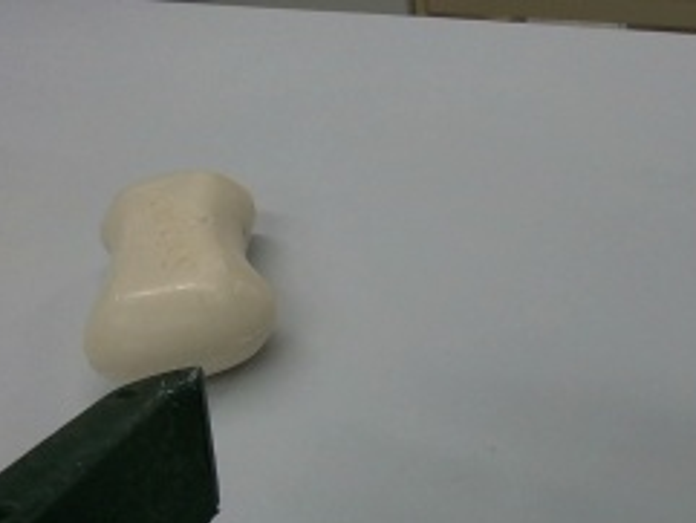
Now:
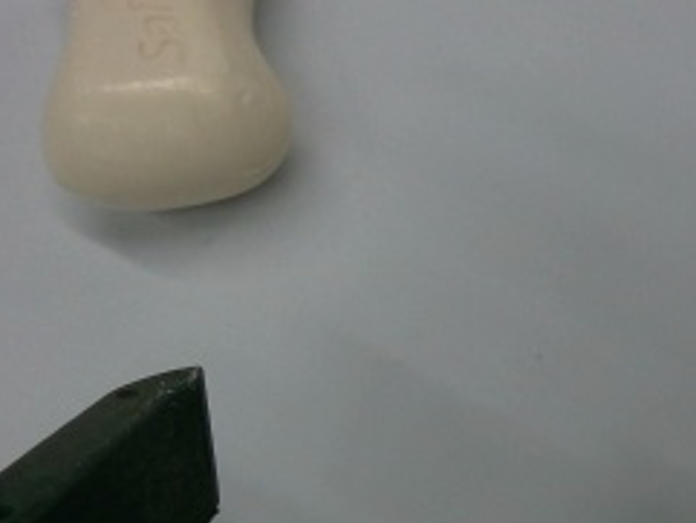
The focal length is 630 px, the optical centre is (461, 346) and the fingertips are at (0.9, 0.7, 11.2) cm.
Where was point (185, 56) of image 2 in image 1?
[195, 267]
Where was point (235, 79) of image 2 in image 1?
[231, 278]
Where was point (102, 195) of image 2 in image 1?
[128, 369]
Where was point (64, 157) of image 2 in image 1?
[100, 347]
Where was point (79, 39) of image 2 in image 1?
[118, 270]
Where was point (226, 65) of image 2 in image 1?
[225, 269]
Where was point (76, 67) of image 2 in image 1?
[115, 286]
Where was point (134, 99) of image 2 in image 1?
[156, 298]
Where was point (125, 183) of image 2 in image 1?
[145, 359]
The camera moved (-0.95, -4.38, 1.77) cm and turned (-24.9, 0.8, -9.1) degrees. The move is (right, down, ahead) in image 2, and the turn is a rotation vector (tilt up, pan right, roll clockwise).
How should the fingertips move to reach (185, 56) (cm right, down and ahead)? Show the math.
Match in image 1: (195, 267)
Lens distortion: small
With the camera's turn undone = (195, 267) rotated by (24.9, -0.8, 9.1) degrees = (177, -104)
Shift in y = -104 - 56 = -160 px
Pixels from centre = -104 - 346 = -450 px
Depth = (focal length * move down - pixels from centre * move ahead) / shift = (630 * (-4.38) - (-450) * 1.77) / (-160) = (-2759.4 - (-796.5)) / (-160) = -1962.9 / (-160) = 12.3 cm
Right of the camera = (x - centre x) * depth / focal length = (185 - 461) * 12.3 / 630 = -5.4 cm
Down from the camera = (y - centre y) * depth / focal length = (56 - 346) * 12.3 / 630 = -5.7 cm
Offset = (right, down, depth) - fingertips = (-5.4, -5.7, 12.3) - (0.9, 0.7, 11.2) = (-6.3, -6.4, 1.1) cm
Would the fingertips close on that exact spot? no
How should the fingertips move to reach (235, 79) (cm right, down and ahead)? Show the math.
Match in image 1: (231, 278)
Lens distortion: small
With the camera's turn undone = (231, 278) rotated by (24.9, -0.8, 9.1) degrees = (220, -80)
Shift in y = -80 - 79 = -159 px
Pixels from centre = -80 - 346 = -426 px
Depth = (focal length * move down - pixels from centre * move ahead) / shift = (630 * (-4.38) - (-426) * 1.77) / (-159) = (-2759.4 - (-754.02)) / (-159) = -2005.38 / (-159) = 12.6 cm
Right of the camera = (x - centre x) * depth / focal length = (235 - 461) * 12.6 / 630 = -4.5 cm
Down from the camera = (y - centre y) * depth / focal length = (79 - 346) * 12.6 / 630 = -5.3 cm
Offset = (right, down, depth) - fingertips = (-4.5, -5.3, 12.6) - (0.9, 0.7, 11.2) = (-5.4, -6.0, 1.4) cm
Would the fingertips close on that exact spot? no
